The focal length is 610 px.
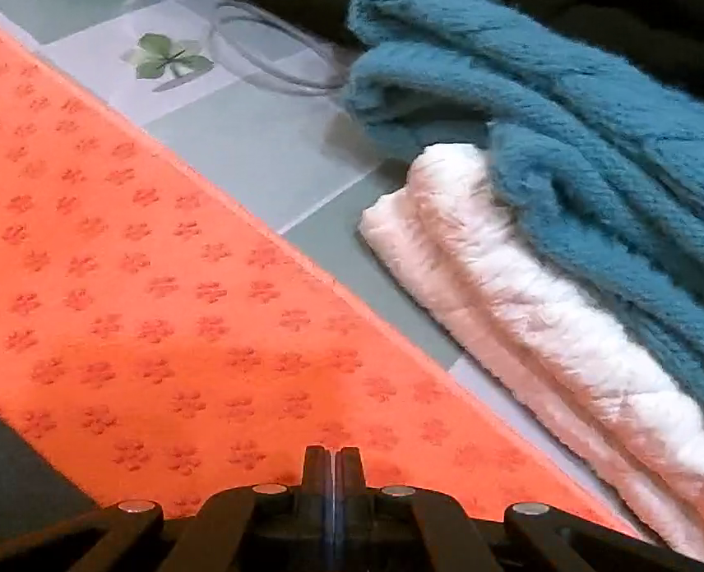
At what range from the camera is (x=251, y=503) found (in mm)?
92

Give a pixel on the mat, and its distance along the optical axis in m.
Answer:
[99, 249], 0.243 m

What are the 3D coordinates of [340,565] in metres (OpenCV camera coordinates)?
(-0.002, 0.046, 0.093)

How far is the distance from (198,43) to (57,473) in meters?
0.277

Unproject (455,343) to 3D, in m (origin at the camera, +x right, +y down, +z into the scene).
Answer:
(0.046, 0.026, 0.271)

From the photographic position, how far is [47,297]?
0.223 metres

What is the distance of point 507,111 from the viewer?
22.0cm

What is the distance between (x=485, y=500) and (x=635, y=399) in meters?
0.070

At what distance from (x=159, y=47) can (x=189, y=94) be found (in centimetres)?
5.2

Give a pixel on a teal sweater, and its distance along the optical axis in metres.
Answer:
(674,216), 0.187 metres

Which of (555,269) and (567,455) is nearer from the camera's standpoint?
(555,269)

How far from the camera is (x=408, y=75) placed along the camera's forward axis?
0.822ft

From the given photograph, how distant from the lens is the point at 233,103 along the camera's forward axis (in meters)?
0.328

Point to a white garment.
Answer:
[550,333]

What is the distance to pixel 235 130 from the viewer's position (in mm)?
315

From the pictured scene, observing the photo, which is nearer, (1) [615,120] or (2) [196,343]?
(1) [615,120]

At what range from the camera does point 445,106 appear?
0.854 ft

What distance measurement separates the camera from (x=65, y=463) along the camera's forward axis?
18.7cm

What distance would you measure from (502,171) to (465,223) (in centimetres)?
3.0

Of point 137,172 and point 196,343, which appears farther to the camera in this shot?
point 137,172
